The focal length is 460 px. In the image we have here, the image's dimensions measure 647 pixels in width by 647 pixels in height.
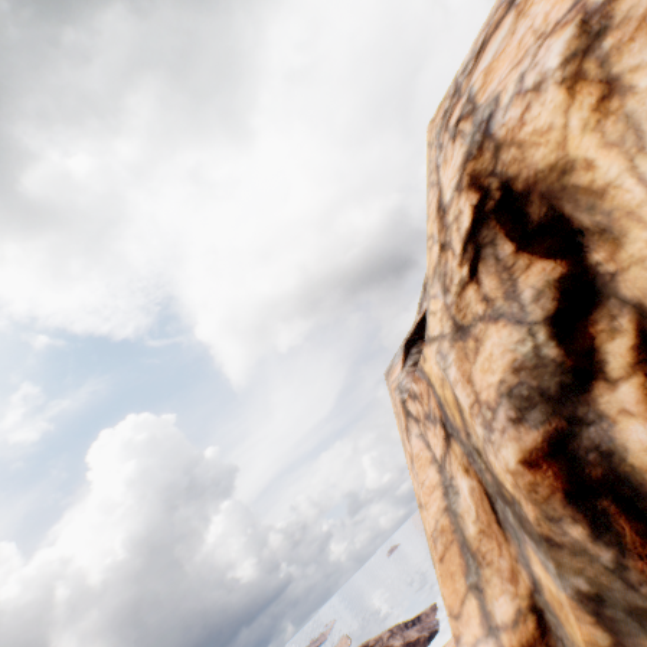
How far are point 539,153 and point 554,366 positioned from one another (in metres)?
1.96

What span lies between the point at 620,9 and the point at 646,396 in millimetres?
2894

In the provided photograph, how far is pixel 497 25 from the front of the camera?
5.49 m

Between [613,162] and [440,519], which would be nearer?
[613,162]

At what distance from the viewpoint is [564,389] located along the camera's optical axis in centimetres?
375

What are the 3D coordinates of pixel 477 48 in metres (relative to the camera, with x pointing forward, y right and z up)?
(6.07, 2.04, 3.58)

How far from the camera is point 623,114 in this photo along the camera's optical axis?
352 cm

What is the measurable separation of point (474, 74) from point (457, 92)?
23.7 inches

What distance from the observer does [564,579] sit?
11.8ft

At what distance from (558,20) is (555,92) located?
0.69 metres

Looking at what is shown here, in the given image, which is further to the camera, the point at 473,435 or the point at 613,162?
the point at 473,435

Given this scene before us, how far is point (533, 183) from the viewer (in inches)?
172

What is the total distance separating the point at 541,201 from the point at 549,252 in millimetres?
507

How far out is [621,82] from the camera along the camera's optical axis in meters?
3.54

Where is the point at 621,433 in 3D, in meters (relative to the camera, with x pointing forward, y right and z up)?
(3.38, 2.14, -0.78)

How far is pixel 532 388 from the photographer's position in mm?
3945

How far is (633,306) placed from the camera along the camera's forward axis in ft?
11.4

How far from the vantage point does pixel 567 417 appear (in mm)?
3678

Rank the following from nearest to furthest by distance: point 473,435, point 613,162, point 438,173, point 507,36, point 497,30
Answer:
1. point 613,162
2. point 473,435
3. point 507,36
4. point 497,30
5. point 438,173

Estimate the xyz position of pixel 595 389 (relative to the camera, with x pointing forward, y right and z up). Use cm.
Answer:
(359, 208, -50)

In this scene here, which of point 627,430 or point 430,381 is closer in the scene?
point 627,430

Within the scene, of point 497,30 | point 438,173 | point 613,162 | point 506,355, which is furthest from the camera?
point 438,173

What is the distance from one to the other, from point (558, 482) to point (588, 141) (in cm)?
269
